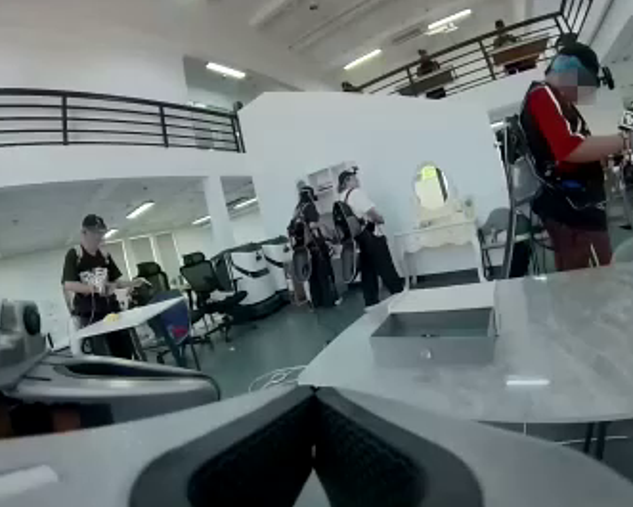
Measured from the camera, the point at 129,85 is 3741 millimetres away.
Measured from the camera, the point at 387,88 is 5060 millimetres away.
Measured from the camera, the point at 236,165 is 5013 millimetres away.
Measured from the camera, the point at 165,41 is 4169 millimetres away.
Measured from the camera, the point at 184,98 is 4459 millimetres away.
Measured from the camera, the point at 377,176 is 3802 millimetres away.
